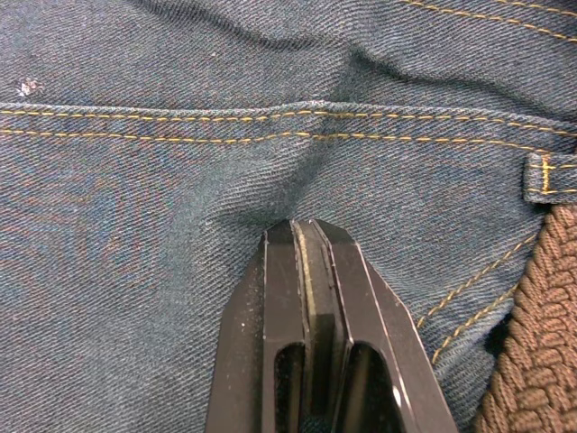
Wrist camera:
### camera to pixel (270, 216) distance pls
8.9cm.

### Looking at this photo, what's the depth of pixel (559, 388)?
7.0cm.

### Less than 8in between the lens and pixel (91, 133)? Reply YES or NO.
YES.

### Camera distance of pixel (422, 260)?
8.8cm.

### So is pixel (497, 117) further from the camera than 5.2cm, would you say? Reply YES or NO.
YES.

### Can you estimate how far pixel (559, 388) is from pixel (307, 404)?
5.1cm.

